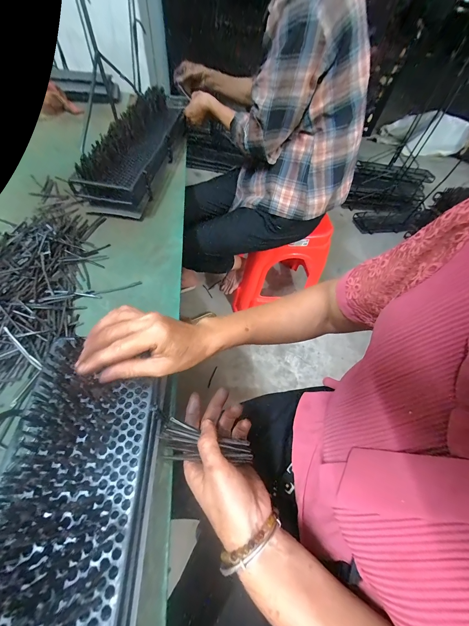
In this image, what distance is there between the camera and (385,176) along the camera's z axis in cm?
202.6

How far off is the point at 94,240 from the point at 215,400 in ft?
1.556

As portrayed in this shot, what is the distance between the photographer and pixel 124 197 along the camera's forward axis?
55.9 centimetres

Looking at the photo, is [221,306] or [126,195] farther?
[221,306]

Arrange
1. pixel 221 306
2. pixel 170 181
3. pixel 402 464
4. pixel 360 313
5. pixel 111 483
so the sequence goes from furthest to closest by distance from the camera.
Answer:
pixel 221 306, pixel 170 181, pixel 360 313, pixel 111 483, pixel 402 464

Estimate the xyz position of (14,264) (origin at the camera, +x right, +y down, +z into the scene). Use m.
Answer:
(-0.430, -0.095, 0.463)

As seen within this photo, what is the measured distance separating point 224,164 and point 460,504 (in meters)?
2.128

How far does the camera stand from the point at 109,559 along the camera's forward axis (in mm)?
214

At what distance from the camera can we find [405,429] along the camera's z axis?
0.652 ft

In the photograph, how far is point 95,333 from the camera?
24.6cm

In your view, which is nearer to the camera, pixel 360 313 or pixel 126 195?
pixel 360 313

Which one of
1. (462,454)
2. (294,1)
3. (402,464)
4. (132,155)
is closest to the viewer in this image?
(462,454)

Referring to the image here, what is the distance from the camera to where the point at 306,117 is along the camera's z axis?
22.53 inches

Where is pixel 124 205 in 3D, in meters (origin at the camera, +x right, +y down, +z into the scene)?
(-0.272, -0.265, 0.587)

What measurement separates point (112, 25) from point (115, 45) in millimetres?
80

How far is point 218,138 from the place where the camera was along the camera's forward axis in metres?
1.700

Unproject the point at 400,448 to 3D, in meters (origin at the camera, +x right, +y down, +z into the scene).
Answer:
(0.138, 0.113, 0.198)

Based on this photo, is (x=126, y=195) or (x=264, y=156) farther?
(x=264, y=156)

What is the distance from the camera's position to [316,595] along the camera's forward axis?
0.657 feet

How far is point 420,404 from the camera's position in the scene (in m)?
0.194

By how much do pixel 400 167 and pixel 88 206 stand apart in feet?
8.282

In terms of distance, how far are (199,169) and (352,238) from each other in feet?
4.157

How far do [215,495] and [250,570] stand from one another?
59mm
